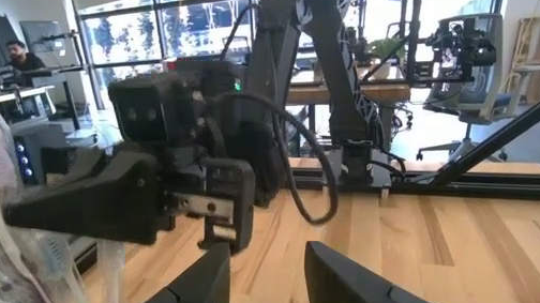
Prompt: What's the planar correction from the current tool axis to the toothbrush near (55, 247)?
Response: 0.127 metres left, 0.055 metres down.

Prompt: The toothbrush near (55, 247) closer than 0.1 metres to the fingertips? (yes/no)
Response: No.

